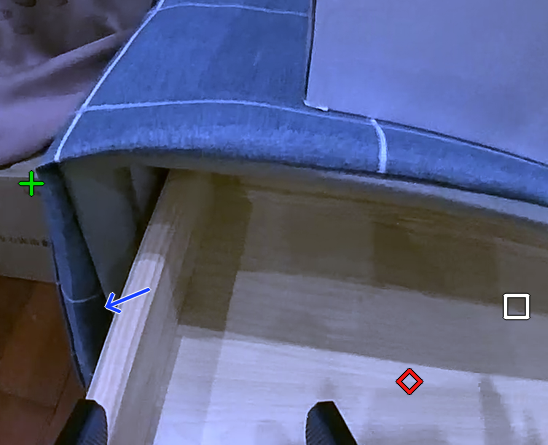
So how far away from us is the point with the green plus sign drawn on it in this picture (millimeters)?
458 mm.
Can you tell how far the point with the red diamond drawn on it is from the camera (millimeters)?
255 mm.
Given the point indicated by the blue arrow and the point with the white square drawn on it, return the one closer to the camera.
The point indicated by the blue arrow.
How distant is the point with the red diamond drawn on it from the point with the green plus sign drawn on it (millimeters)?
438 mm.
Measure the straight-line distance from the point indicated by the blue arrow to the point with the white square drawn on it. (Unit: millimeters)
291 mm.
